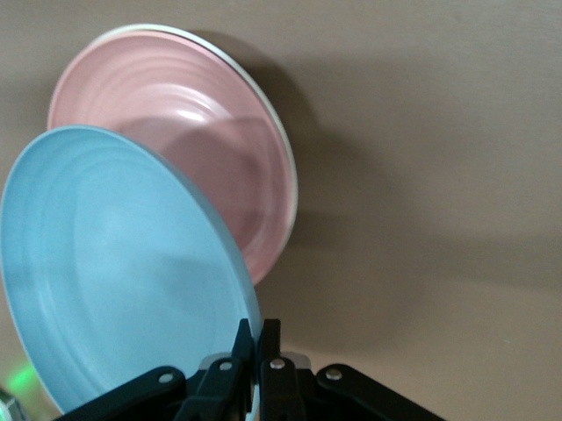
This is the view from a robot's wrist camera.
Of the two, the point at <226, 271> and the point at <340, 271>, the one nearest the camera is the point at <226, 271>.
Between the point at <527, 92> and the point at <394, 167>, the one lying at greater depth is the point at <394, 167>.
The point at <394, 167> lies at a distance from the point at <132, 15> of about 8.2 inches.
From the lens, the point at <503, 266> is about 8.4 inches away.
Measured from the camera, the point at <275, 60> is 8.4 inches away.
